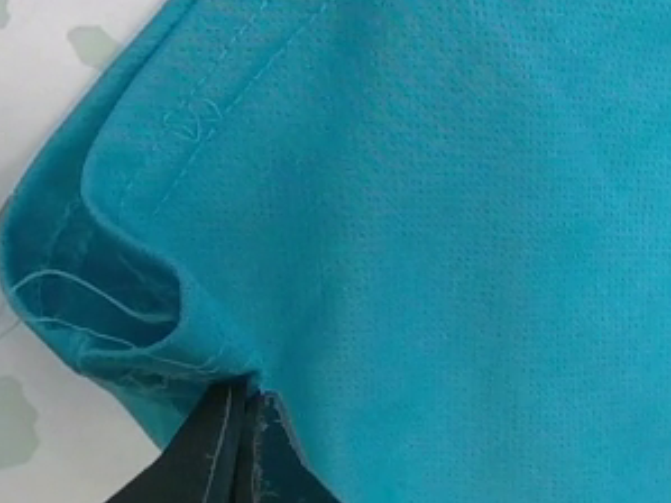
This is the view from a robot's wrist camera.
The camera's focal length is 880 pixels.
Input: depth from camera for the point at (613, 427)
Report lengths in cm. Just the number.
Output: 19.6
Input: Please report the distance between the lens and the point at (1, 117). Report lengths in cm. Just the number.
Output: 15.1
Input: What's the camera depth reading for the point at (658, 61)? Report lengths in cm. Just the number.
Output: 17.4
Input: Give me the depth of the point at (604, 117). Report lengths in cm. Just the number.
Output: 17.5
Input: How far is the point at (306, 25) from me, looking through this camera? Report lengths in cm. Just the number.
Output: 15.7
